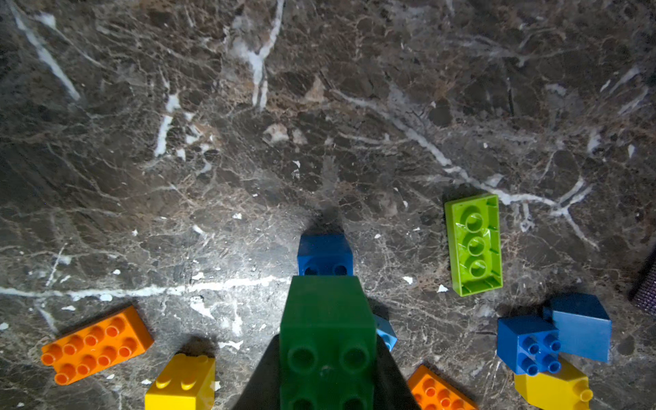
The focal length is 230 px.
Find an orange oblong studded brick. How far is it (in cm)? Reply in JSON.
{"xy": [114, 339], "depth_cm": 16.1}
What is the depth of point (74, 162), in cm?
15.0
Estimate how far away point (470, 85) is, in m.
0.154
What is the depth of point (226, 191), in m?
0.158
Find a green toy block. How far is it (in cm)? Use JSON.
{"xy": [472, 214], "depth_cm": 15.7}
